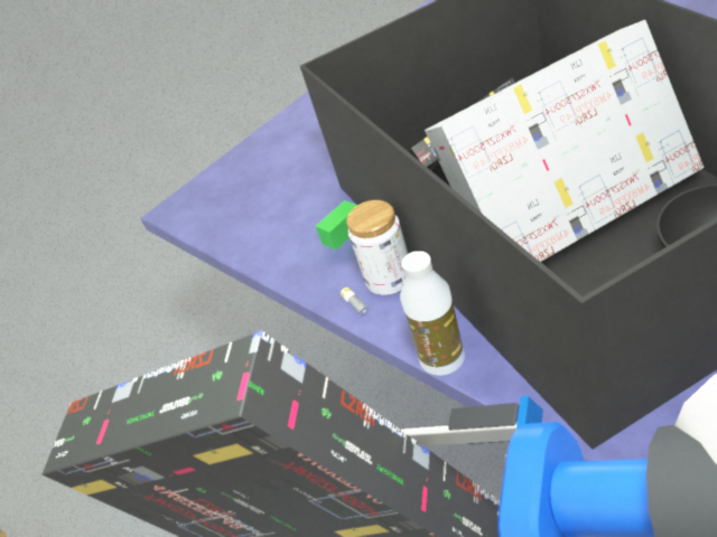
* **range the box near (570, 143) to the bottle near (430, 316):** 30 cm
* **range the spot at (409, 141) to the battery near (354, 301):** 34 cm
* **range the jar near (378, 245) to the spot at (396, 308):** 10 cm
* **range the spot at (245, 105) to the spot at (687, 358):** 229 cm
* **range the spot at (643, 350) to the spot at (396, 122):** 60 cm
